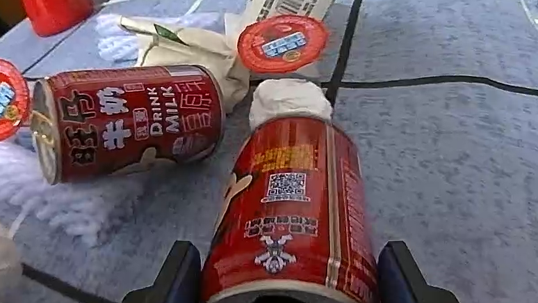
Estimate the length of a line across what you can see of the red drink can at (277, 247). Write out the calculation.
Physical size ≈ 4.4 cm
Opposite edges: (212, 239), (374, 259)
Size in the image = √((374 - 212)² + (259 - 239)²) = 163 px
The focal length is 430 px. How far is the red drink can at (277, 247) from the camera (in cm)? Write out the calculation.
Depth = focal length · physical size / size in the image = 430 · 4.4 / 163 = 11.6 cm
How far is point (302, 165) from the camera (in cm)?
12.8
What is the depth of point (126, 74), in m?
0.183
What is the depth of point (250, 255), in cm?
10.2
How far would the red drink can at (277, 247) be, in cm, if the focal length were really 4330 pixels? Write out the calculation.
Depth = focal length · physical size / size in the image = 4330 · 4.4 / 163 = 116.9 cm
